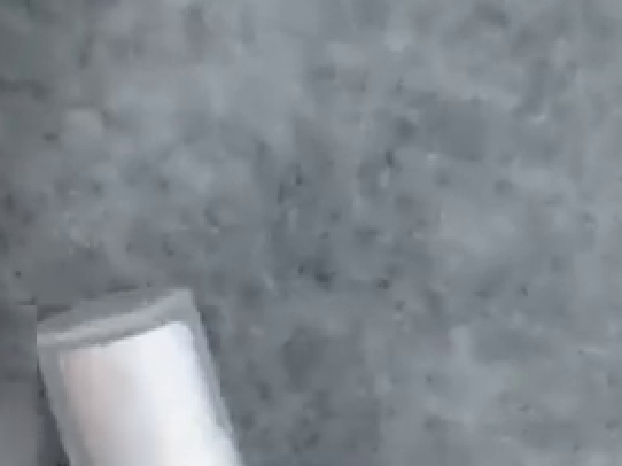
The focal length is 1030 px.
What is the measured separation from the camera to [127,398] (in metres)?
0.109

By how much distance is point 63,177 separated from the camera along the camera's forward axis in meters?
0.117

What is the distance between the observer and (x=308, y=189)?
121 mm

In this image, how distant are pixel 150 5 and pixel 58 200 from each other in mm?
24

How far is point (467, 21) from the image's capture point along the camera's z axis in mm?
124

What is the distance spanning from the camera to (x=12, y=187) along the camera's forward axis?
0.117 m

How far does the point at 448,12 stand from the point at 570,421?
0.051m

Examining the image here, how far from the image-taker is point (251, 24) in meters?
0.120

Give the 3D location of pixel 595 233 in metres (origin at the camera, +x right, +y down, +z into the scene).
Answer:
(0.033, 0.000, 0.127)

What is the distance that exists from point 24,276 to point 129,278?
1.2cm

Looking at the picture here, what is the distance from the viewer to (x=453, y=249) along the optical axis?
12.4cm

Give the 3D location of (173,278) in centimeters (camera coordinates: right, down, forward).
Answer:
(-1.6, 0.5, 12.0)

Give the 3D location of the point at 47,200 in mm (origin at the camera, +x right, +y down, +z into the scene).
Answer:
(-30, -4, 117)

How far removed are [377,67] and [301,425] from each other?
0.140 ft

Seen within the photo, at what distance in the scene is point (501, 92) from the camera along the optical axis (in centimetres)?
12.5

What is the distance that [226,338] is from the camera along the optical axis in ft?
0.397

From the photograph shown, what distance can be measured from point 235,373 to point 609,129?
0.052 m

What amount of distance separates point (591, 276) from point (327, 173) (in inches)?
1.34
